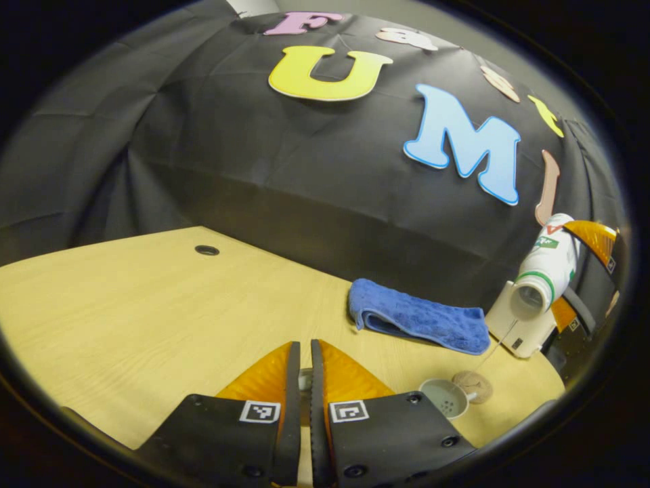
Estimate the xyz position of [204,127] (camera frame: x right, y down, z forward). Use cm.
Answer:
(-42.1, -48.5, 59.8)

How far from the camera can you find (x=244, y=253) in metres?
0.640

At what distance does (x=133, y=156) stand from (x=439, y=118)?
3.707ft

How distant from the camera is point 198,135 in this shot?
1.990 ft

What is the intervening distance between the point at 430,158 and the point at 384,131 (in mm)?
169

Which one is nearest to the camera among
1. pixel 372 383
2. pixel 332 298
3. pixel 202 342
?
pixel 372 383

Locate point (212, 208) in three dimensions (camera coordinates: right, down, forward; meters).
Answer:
(-0.401, -0.148, 0.704)

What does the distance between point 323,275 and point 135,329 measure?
0.546 meters

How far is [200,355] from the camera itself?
0.190m

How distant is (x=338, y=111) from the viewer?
1.875 ft

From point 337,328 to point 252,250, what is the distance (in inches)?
17.51

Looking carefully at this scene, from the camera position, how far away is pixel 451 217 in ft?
1.930

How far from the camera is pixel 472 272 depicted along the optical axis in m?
0.606

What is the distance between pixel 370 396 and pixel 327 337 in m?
0.276

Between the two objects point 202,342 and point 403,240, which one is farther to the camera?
point 403,240

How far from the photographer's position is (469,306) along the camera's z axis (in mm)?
629

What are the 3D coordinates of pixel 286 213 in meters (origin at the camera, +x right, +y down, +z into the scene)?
(-0.119, -0.108, 0.664)

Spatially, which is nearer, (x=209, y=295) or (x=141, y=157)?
(x=209, y=295)

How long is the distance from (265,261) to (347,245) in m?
0.252

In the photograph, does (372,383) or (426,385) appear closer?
(372,383)

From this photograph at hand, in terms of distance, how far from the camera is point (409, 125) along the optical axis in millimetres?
554

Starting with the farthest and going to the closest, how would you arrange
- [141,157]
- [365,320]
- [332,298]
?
[141,157] > [332,298] > [365,320]

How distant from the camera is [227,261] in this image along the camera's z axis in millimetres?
529
